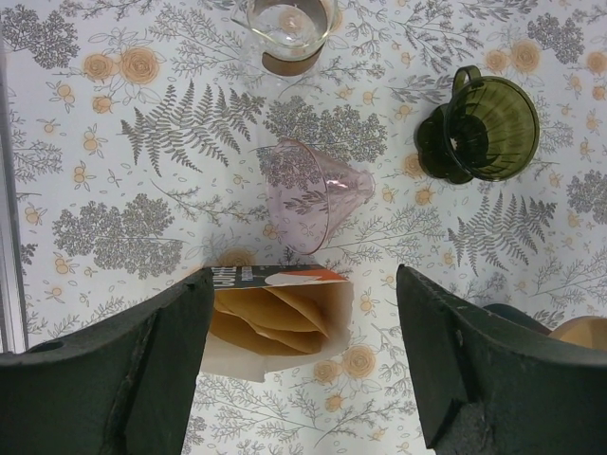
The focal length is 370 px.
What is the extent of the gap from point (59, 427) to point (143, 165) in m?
0.38

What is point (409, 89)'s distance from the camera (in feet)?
1.46

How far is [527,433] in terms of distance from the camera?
0.212 ft

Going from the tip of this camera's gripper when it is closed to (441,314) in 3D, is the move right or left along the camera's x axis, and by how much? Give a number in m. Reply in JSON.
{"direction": "right", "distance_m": 0.038}

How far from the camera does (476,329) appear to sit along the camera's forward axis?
0.08 m

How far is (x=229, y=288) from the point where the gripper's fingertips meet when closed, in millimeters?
157

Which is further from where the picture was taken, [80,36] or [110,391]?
[80,36]

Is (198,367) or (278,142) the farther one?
(278,142)

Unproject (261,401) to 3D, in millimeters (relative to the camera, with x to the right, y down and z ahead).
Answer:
(-54, 195, 417)

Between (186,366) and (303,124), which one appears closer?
(186,366)

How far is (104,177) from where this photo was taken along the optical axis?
0.39 meters

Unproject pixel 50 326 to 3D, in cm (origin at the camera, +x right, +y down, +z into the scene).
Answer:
(-26.8, 10.2, 38.1)

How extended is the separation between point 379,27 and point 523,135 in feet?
0.67

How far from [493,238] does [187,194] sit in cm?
37.1

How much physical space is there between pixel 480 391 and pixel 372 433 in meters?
0.42

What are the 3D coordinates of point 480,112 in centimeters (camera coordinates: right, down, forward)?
(19.1, -12.9, 41.1)

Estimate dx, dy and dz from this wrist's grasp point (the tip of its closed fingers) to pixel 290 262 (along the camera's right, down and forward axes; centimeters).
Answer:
(-1.9, 1.8, 27.3)

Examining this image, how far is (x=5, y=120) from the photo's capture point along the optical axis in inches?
14.80

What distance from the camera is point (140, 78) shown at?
0.40 metres

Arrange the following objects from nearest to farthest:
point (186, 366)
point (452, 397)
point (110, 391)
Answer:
point (110, 391)
point (452, 397)
point (186, 366)

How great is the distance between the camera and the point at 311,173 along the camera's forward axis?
0.42 meters

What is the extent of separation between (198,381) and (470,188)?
0.39 metres

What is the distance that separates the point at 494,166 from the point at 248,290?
289mm

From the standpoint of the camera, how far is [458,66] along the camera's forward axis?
1.489ft

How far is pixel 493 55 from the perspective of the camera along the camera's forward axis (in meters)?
0.46

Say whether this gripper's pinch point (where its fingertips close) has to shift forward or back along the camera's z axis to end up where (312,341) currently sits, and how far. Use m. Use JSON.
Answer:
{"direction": "forward", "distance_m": 0.161}

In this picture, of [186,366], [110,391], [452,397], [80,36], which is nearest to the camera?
[110,391]
